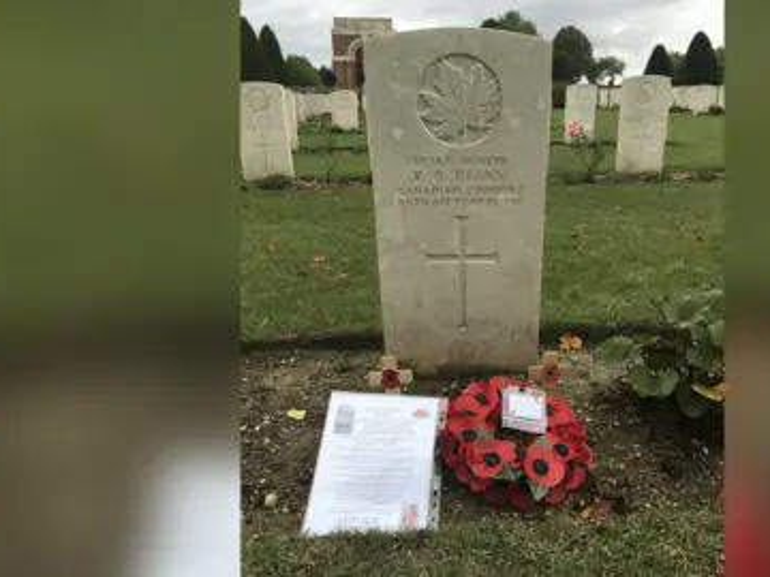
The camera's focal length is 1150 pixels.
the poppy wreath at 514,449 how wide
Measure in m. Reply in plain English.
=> 0.27 m, roughly.
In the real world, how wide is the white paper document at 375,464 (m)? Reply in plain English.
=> Looks like 0.23 m.
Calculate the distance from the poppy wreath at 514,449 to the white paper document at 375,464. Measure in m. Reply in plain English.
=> Around 0.26 m.
